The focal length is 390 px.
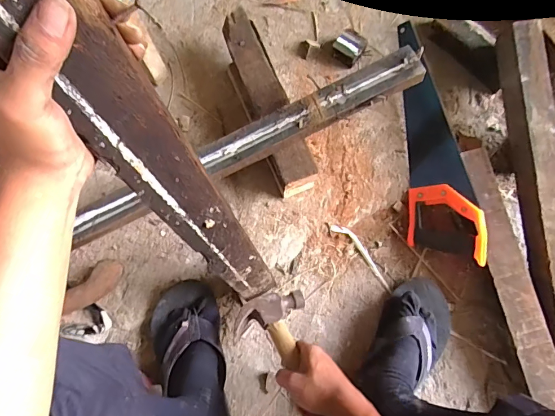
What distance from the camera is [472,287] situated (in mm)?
657

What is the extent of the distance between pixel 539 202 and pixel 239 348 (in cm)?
53.5

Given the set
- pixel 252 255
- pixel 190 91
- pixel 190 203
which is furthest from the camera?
pixel 190 91

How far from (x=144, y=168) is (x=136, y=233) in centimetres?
39.6

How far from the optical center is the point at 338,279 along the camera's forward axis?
0.681m

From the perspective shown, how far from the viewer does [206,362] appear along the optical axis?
1.908 ft

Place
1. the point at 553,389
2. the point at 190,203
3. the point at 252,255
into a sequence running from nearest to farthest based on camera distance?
the point at 190,203 → the point at 252,255 → the point at 553,389

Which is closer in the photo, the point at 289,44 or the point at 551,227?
the point at 551,227

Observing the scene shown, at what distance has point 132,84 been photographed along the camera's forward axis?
0.249 meters

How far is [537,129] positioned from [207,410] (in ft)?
2.133

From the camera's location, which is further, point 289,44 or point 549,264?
point 289,44

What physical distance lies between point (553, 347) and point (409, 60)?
48.5 centimetres

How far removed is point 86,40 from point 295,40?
609 millimetres

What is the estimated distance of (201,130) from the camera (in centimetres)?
71.3

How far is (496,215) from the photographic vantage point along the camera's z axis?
62.8 cm

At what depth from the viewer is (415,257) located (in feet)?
2.219

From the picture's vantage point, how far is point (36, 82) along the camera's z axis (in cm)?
20.0

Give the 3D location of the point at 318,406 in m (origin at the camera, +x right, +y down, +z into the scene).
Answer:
(0.048, 0.235, 0.460)

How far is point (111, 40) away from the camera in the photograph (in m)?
0.221

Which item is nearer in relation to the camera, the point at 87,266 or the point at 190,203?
the point at 190,203

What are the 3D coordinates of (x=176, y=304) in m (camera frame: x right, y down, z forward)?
(-0.162, 0.155, 0.623)

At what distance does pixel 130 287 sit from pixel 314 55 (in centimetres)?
53.5

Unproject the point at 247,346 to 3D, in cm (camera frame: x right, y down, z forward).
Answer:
(-5.0, 23.5, 65.7)
